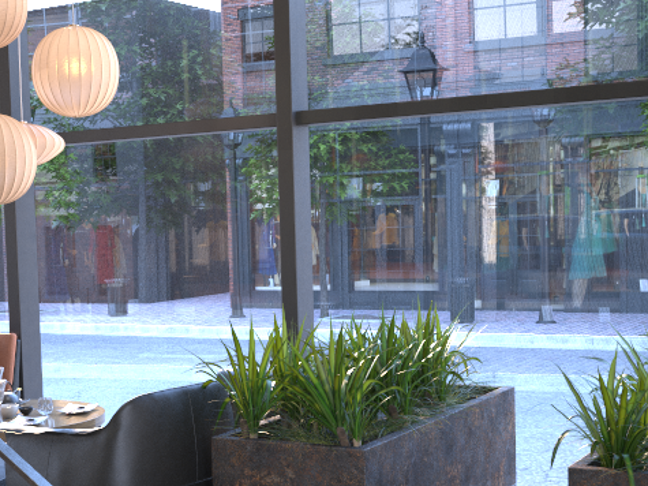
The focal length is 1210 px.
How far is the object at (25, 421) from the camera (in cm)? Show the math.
Endpoints: (4, 422), (47, 423)
True size ≈ 22.1 cm
Size in the image = √((47 − 4)² + (423 − 422)²) = 43 px
Depth = focal length × true size ÷ size in the image = 1210 × 22.1 ÷ 43 = 621.9 cm
